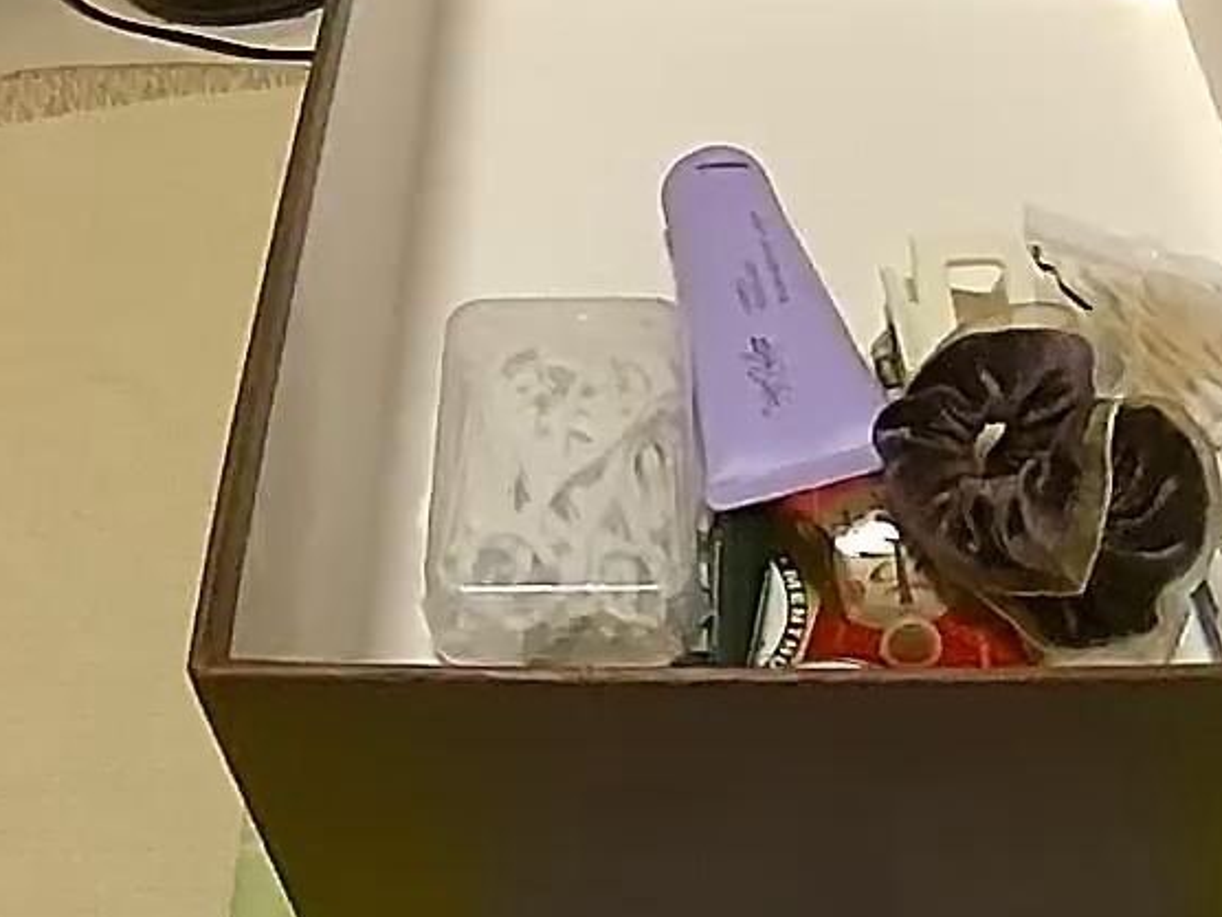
**Can the hand, opened 9 centimeters, get around the purple tube at (783, 388)? (Y/N)**
Y

**Guess how far the purple tube at (783, 388) is from the lens. Answer in centimetres. Round it.**
36 centimeters

